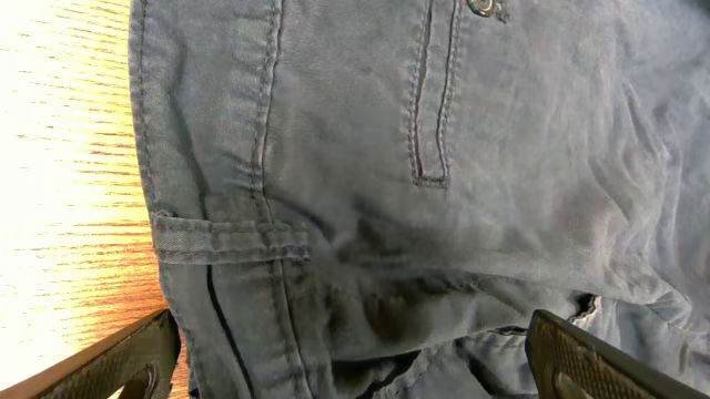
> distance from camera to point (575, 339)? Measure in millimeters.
That's 75 mm.
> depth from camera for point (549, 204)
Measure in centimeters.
The camera is 19.8 cm from point (549, 204).
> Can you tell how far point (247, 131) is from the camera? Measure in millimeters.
I'd say 121 mm.
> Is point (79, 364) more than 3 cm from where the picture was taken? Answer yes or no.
Yes
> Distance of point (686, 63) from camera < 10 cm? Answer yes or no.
No
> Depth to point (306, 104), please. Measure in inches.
It's 5.2 in away.
